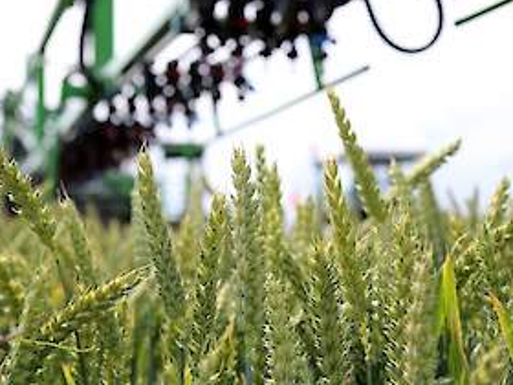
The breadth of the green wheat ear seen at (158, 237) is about 1.2 cm.
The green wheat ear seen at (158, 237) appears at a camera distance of 71.7 cm.
